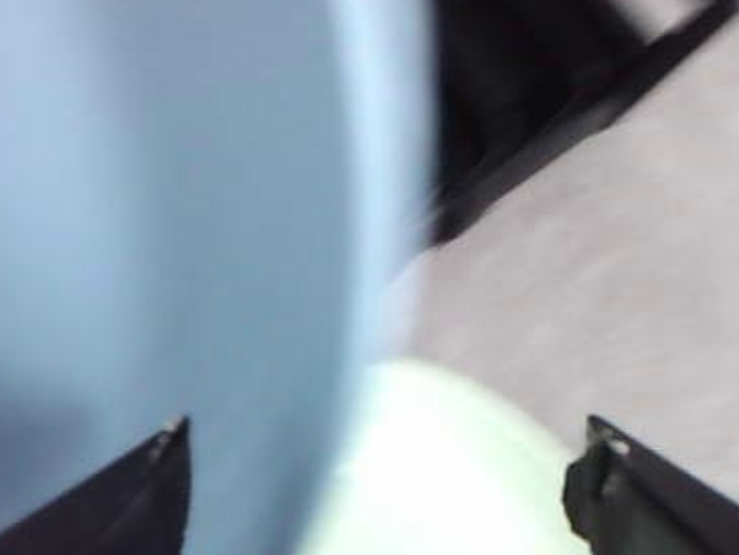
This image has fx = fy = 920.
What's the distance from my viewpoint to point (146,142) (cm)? 15 cm
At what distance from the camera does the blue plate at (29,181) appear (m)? 0.16 m
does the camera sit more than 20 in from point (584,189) No
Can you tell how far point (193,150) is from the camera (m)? 0.14 m
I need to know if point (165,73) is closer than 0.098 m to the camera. No
